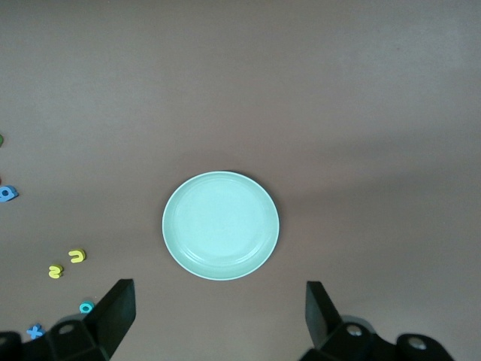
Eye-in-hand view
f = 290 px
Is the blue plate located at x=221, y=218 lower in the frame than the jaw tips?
No
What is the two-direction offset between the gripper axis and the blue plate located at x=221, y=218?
Left: 2.3 cm, then down: 4.5 cm
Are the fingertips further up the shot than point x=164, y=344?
Yes
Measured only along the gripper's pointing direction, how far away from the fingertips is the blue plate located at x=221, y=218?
34.5 cm
